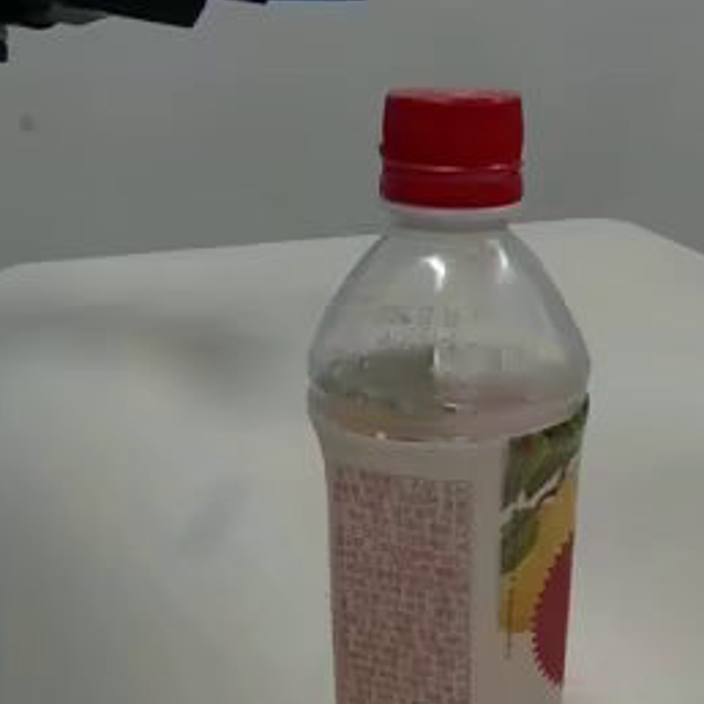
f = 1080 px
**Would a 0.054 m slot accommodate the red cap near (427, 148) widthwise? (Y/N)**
Y

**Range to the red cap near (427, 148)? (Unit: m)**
0.223 m

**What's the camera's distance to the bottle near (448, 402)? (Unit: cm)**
22.8 cm

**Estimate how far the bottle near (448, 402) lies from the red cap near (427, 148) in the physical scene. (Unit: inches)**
2.1 in

